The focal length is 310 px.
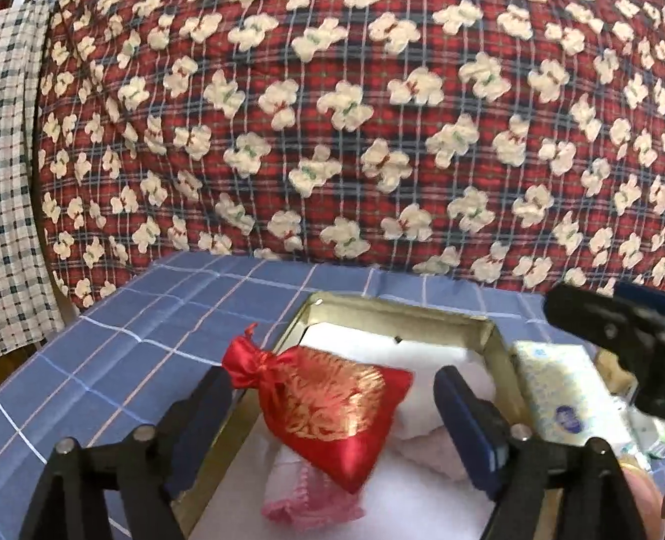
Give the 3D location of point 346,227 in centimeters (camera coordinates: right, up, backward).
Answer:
(2.2, 6.6, -47.0)

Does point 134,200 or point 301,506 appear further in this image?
point 134,200

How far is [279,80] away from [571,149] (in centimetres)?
46.4

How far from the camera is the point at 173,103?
411 millimetres

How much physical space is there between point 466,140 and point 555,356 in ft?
1.01

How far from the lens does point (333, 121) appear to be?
0.39 m

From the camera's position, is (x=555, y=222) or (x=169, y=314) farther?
(x=555, y=222)

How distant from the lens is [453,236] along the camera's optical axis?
44.9 centimetres

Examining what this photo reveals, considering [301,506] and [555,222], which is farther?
[555,222]

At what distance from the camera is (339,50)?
1.143ft

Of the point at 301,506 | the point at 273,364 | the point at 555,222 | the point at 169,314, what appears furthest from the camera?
the point at 555,222

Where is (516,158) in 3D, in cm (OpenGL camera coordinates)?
(27.4, 17.2, -37.4)

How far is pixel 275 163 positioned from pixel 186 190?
0.19 metres

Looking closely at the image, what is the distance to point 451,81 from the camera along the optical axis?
0.34m

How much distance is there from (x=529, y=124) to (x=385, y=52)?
232 millimetres

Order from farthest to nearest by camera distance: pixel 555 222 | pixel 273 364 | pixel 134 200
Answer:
pixel 134 200 > pixel 555 222 > pixel 273 364

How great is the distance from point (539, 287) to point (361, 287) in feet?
1.11

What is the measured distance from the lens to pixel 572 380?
0.19 meters

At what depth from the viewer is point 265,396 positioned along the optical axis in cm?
15.5

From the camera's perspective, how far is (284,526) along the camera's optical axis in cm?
13.2

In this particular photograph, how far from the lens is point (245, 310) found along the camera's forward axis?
369 millimetres

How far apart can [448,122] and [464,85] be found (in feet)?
0.21

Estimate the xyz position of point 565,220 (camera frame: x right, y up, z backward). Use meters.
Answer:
(0.394, 0.092, -0.404)
